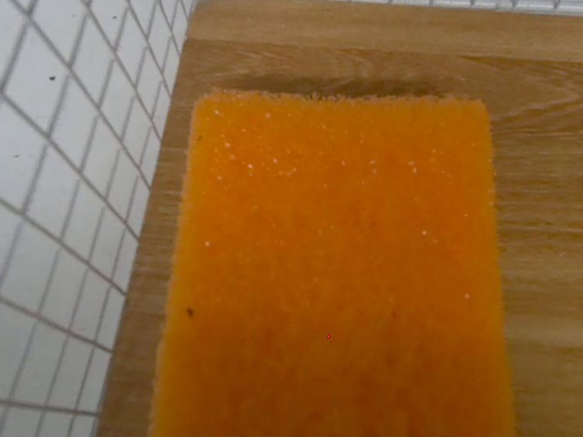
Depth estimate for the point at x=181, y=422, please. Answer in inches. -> Approx. 3.9 in.
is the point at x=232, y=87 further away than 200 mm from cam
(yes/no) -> No.
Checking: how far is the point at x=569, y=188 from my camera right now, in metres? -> Approx. 0.131 m.
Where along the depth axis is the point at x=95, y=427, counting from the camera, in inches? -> Approx. 5.0 in.
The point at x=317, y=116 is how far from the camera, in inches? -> Approx. 4.8 in.
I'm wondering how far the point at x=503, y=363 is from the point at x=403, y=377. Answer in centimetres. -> Approx. 1.9 cm.
